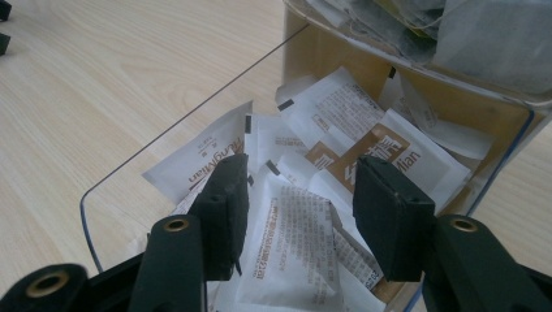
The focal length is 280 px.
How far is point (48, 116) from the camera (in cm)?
24.2
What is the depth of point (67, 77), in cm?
27.8
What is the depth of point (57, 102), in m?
0.254
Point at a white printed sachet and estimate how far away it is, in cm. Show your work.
Pixel: (333, 103)
Opposite edges: (298, 135), (365, 93)
Size in pixels = √((365 − 298)² + (135 − 93)²) = 79 px
Physical size ≈ 4.5 cm
Distance = focal length × physical size / size in pixels = 280 × 4.5 / 79 = 15.9 cm
